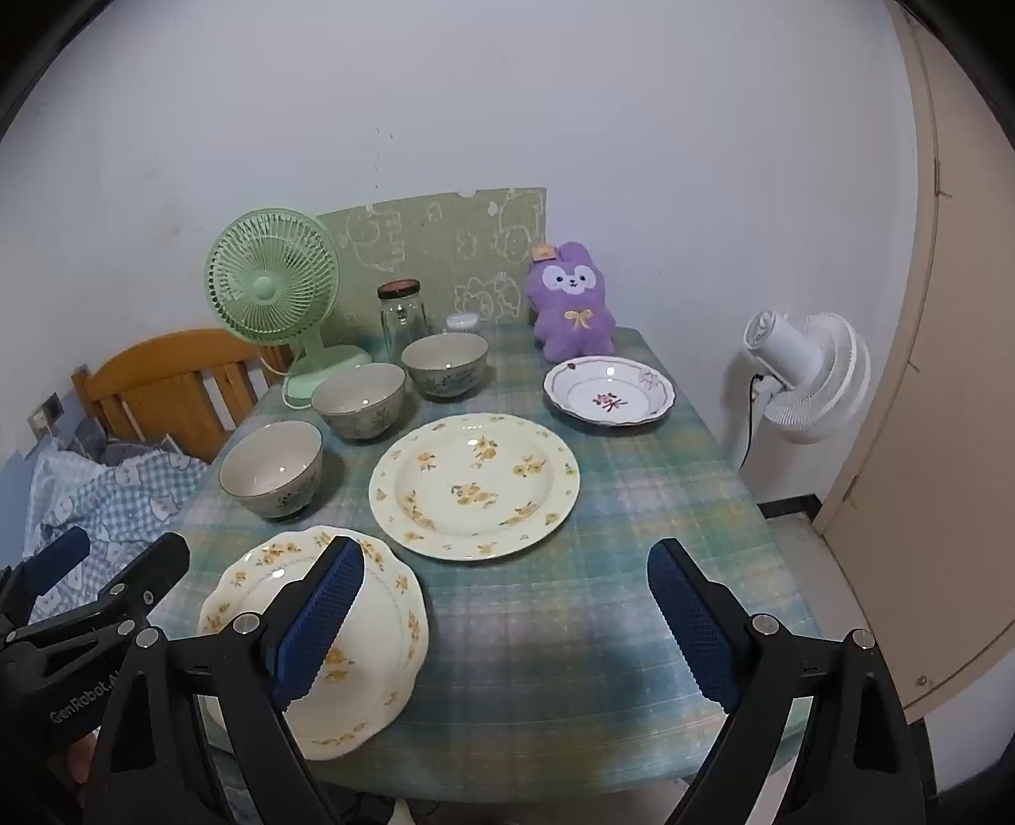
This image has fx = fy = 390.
I'm curious how wide the round plate at pixel (477,485) is. Use millimetres. Digits only.
=> 201
Please report the distance between the lens and the green plaid cloth at pixel (555,686). Use millimetres. Digits only.
=> 236
If I'm looking through this camera, how far away is the white floor fan at pixel (812,385) in millimetres? Digits only.
=> 568
Out of the purple plush toy at pixel (565,287) and the round plate at pixel (477,485), which is closer in?
=> round plate
